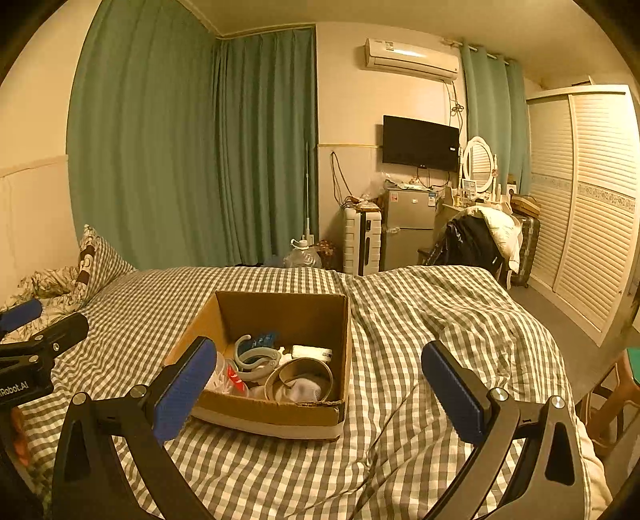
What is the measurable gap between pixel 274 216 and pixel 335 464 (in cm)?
215.4

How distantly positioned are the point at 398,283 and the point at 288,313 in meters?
0.32

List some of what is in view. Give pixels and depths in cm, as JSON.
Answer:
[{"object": "box", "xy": [280, 316], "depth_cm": 39.1}]

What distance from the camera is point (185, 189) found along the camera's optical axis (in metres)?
1.50

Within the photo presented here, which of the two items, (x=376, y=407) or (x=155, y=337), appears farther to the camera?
(x=155, y=337)

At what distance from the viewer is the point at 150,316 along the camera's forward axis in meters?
0.48

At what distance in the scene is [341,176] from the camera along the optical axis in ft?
6.71

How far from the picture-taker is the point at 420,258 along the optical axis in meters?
1.52

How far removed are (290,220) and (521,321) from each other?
2.11 meters

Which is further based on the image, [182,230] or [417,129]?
[417,129]

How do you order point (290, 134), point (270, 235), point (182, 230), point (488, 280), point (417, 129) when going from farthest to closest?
point (270, 235) > point (290, 134) > point (417, 129) > point (182, 230) > point (488, 280)

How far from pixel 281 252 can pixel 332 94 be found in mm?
1562

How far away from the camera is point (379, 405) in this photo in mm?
309

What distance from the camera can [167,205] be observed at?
1302 millimetres

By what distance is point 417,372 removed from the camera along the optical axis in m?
0.35

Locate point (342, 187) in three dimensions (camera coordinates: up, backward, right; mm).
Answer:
(711, -2080, 203)

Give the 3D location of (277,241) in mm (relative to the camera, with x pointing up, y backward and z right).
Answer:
(256, -2292, -397)

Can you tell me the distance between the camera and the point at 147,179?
107.6 cm
